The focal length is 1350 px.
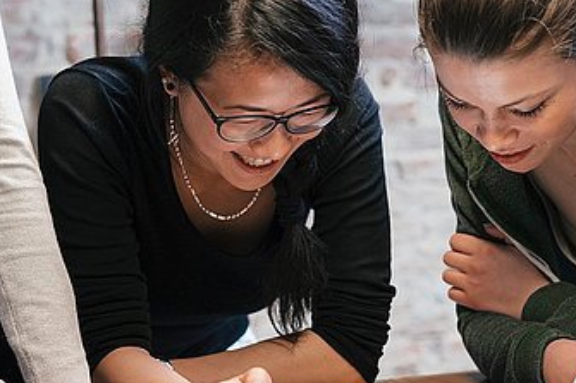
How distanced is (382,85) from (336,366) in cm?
160

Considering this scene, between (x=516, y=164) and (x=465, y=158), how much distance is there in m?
0.15

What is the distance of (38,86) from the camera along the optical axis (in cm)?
276

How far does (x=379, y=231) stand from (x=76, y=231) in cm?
37

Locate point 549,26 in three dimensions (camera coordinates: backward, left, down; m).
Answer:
(-1.40, -0.27, -0.17)

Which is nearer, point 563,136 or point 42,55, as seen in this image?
point 563,136

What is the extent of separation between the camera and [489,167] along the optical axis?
5.21ft

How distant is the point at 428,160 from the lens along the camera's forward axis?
10.4ft

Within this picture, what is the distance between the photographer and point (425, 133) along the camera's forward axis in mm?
3166

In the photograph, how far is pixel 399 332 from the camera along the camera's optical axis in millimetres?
3162

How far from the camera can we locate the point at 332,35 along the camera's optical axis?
146cm

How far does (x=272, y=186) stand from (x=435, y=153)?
160cm

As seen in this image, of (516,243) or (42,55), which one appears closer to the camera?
(516,243)

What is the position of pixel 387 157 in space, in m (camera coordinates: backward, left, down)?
(-3.12, -0.23, -0.08)

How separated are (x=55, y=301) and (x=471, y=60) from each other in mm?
500

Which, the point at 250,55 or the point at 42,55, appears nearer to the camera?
the point at 250,55

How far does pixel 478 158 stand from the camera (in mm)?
1593

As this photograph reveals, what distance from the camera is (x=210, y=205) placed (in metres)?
1.64

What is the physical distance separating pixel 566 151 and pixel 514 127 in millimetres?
173

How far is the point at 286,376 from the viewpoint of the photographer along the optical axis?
155 cm

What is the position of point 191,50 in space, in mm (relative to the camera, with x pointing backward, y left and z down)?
(-1466, 104, -153)
